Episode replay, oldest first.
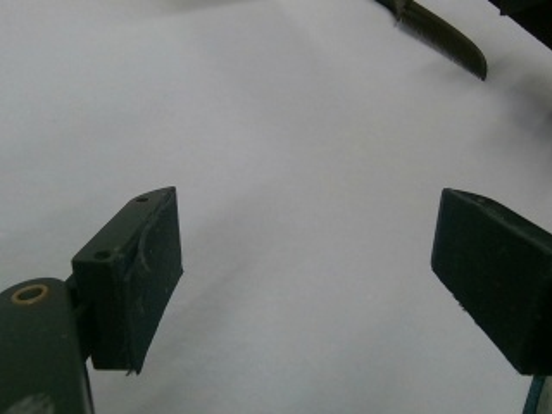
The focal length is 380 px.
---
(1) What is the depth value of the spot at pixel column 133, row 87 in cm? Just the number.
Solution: 19.6
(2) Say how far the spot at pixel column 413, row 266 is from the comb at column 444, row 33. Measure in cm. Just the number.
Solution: 27.8
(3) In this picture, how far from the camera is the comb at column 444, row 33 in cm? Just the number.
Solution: 37.1
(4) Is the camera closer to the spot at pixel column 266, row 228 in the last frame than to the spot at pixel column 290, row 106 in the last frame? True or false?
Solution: true
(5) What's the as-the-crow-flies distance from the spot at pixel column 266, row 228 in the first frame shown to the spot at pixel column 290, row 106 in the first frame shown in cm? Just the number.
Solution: 9.3
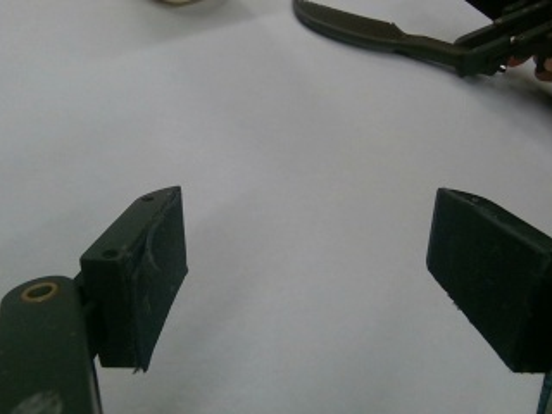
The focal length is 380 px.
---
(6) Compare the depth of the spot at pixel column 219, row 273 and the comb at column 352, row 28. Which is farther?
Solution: comb at column 352, row 28
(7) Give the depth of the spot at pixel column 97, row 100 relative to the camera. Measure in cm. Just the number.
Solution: 19.5
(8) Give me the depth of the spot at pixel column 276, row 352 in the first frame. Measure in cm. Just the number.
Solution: 15.2
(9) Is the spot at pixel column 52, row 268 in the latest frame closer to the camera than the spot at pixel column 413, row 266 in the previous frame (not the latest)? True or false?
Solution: true
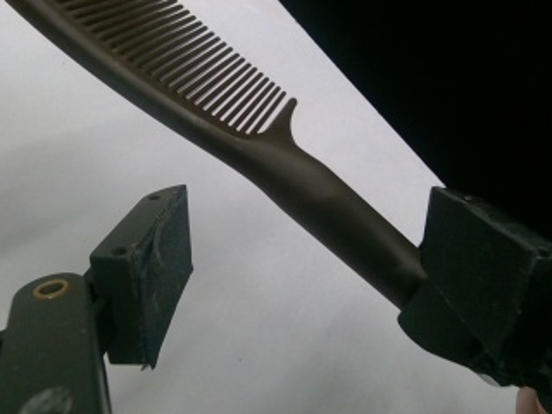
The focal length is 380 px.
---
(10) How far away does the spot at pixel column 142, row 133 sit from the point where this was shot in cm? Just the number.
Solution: 21.9
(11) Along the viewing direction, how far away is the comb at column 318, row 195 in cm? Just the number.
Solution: 10.9
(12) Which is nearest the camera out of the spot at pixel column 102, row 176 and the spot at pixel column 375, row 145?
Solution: spot at pixel column 102, row 176
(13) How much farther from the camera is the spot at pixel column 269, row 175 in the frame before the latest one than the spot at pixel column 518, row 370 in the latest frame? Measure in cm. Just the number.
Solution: 13.5
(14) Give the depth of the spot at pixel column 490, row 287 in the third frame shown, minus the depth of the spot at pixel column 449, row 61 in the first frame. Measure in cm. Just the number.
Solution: -27.9
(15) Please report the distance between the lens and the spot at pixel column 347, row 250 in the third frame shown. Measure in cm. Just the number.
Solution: 11.4
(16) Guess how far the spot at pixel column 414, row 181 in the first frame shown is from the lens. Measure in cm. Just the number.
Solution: 24.4
